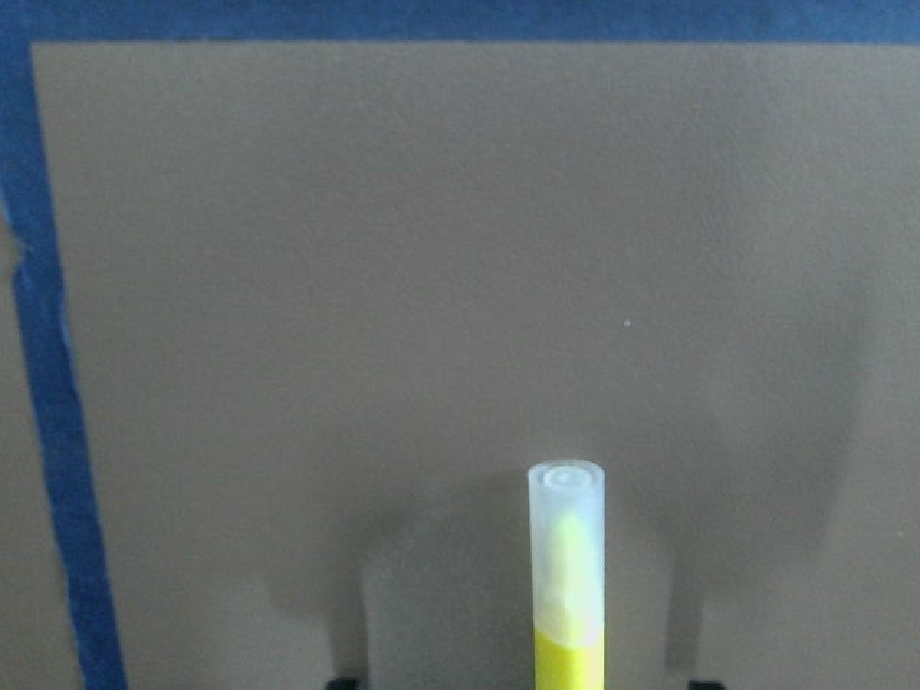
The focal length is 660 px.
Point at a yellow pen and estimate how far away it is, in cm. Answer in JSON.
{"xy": [567, 488], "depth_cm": 14.0}
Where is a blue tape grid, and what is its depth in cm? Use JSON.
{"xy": [43, 20], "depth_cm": 11.8}
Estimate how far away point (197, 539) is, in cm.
14.5
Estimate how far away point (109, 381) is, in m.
0.135
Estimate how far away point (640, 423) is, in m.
0.144
